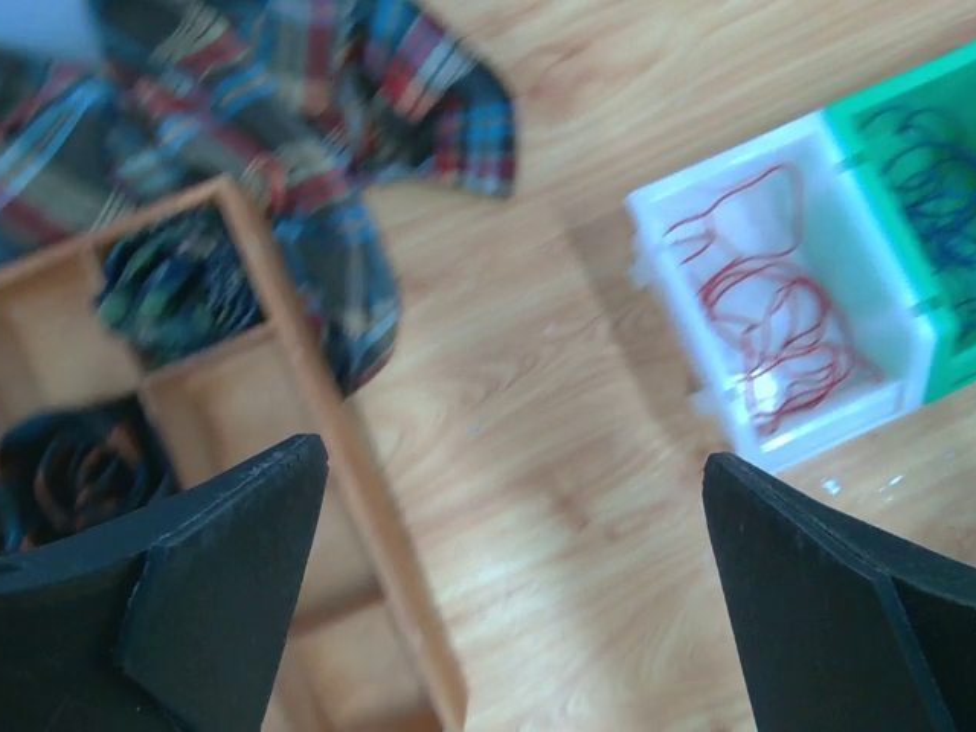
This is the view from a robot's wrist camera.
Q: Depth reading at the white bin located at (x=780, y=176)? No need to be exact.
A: About 40 cm.
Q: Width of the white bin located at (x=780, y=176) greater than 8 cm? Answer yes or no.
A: Yes.
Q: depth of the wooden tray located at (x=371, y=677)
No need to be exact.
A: About 41 cm.
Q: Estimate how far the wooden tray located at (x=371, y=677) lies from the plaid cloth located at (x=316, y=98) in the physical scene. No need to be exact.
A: About 37 cm.
